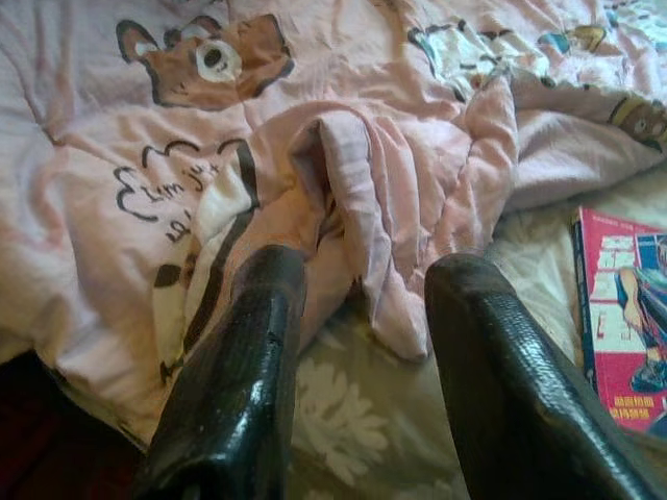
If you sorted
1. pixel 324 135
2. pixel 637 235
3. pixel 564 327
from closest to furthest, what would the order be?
pixel 324 135, pixel 564 327, pixel 637 235

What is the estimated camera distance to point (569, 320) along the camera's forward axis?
1.064 ft

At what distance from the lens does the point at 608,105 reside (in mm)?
408

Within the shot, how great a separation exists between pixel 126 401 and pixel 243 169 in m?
0.173

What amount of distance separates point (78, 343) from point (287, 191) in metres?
0.166

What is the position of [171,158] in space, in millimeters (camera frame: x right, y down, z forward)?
(-144, -79, 358)

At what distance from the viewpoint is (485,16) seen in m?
0.630

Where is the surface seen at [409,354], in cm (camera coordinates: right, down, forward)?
(4.8, 7.1, 28.3)

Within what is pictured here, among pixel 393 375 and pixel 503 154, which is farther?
pixel 503 154

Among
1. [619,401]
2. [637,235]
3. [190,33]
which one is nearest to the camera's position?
[619,401]

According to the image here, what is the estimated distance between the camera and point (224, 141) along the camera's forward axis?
379mm

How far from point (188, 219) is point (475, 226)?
0.220m

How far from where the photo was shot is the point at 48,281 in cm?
25.4

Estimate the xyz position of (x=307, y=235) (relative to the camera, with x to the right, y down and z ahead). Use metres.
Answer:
(-0.019, -0.009, 0.267)

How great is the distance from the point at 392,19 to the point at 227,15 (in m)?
0.222

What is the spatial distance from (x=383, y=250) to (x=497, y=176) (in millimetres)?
126

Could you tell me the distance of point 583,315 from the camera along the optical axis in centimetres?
32.2

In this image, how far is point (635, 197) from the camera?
1.410 ft

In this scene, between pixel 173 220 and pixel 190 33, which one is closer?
pixel 173 220

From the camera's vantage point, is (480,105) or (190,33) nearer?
(480,105)

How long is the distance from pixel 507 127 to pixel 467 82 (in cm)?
18.0

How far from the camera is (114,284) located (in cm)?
27.4

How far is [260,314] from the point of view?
0.225ft
